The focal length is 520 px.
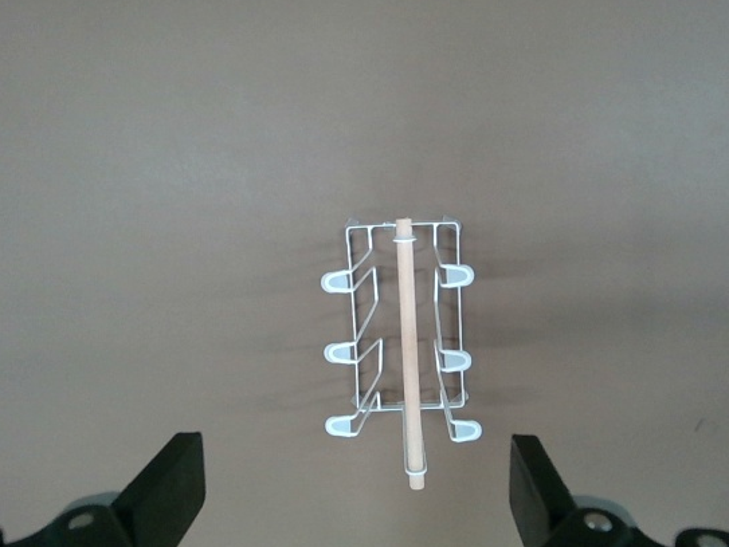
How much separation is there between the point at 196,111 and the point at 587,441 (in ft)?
2.047

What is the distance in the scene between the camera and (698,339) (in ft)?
2.007

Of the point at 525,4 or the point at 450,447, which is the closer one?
the point at 525,4

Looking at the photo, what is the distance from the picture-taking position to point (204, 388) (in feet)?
2.180

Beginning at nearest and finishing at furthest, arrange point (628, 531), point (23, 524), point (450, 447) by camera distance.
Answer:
point (628, 531)
point (450, 447)
point (23, 524)

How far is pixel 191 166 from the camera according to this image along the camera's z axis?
626 mm

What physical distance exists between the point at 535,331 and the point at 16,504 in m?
0.710

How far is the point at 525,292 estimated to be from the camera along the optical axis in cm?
61.9

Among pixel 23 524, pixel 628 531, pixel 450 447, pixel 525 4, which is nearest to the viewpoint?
pixel 628 531

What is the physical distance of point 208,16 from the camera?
60.0 centimetres

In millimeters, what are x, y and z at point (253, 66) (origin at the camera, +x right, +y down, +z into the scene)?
(-128, -240, 604)

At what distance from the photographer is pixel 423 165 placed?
0.606 meters

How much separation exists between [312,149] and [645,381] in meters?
0.494

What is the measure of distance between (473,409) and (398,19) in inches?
18.62

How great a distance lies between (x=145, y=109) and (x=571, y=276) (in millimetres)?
542

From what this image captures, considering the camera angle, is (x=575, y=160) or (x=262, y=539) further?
(x=262, y=539)

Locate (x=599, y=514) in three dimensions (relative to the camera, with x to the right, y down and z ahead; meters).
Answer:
(0.048, 0.049, 0.103)

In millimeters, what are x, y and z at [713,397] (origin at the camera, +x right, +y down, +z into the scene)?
(433, 154, 620)

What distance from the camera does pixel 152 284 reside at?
2.132 ft

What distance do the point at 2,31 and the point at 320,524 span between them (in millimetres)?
712

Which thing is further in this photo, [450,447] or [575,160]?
[450,447]

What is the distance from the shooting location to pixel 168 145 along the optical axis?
0.624 metres

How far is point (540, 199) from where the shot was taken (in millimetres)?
602
